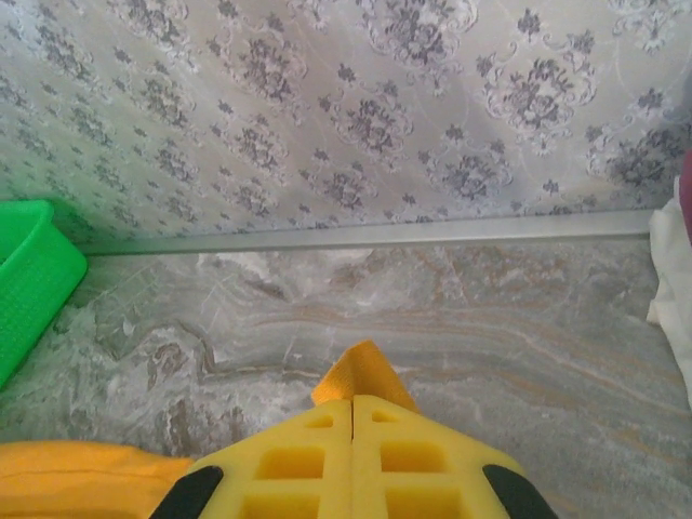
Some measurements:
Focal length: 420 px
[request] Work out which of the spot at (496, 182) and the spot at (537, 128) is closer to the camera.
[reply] The spot at (537, 128)
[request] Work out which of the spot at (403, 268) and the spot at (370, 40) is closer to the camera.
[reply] The spot at (370, 40)
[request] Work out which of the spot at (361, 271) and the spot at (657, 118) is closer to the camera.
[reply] The spot at (657, 118)
